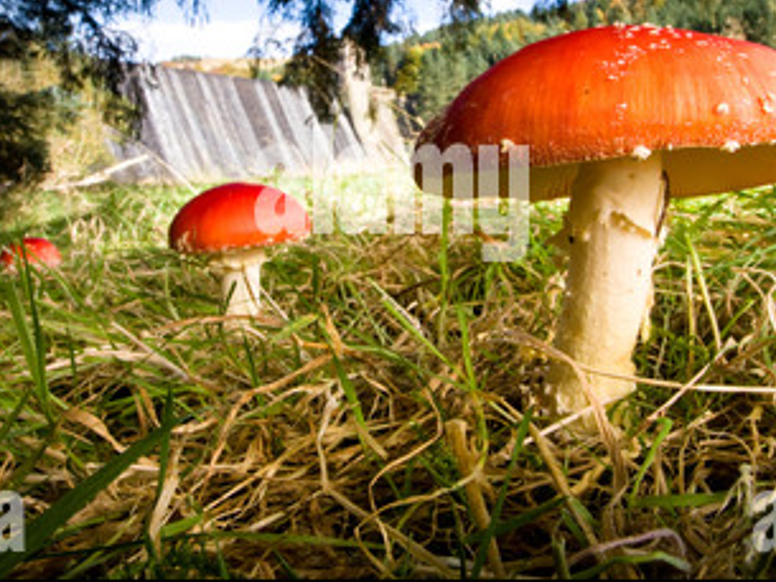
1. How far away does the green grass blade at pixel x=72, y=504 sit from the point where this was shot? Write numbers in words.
nineteen centimetres
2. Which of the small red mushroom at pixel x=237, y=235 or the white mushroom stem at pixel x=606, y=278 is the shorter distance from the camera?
the white mushroom stem
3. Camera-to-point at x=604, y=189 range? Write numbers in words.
twenty-seven centimetres
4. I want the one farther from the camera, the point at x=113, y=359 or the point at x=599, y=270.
the point at x=113, y=359
